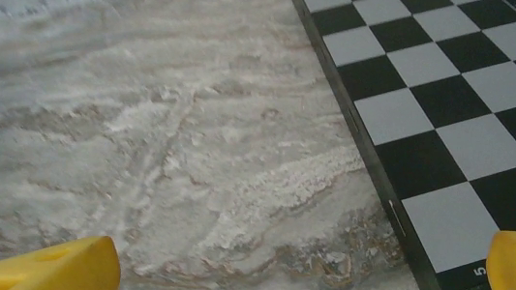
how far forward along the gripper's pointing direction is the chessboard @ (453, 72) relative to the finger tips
Around 7.2 in.
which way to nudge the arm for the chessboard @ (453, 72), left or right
Right.
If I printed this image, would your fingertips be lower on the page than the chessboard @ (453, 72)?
Yes.
